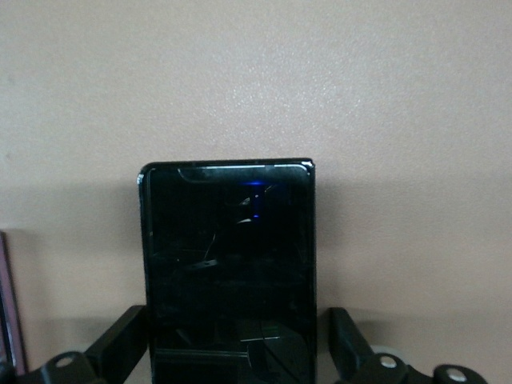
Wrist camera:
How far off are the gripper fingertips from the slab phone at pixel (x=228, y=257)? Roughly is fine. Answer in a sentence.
Measured from the fingertips, the slab phone at pixel (x=228, y=257) is 0.06 metres away.
